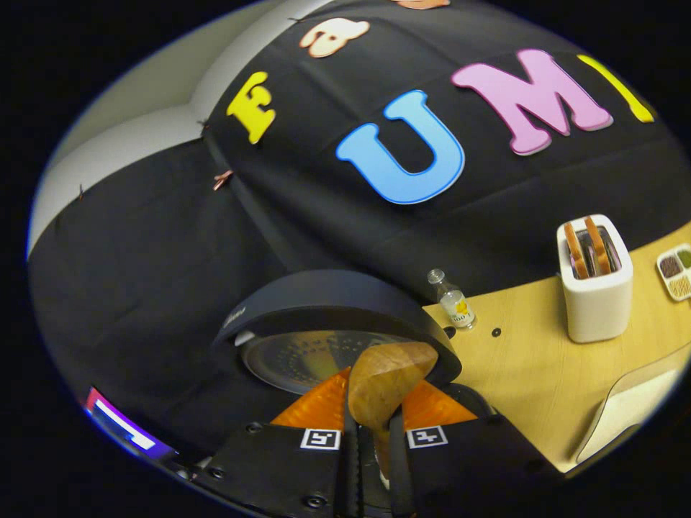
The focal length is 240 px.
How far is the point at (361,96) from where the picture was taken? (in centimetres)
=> approximately 48.1 cm
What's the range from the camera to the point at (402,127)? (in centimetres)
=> approximately 48.6 cm
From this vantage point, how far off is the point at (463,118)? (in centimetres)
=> approximately 38.0 cm
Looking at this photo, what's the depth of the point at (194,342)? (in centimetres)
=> approximately 74.1 cm
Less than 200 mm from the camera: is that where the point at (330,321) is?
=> yes
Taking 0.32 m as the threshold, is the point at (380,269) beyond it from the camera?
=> yes
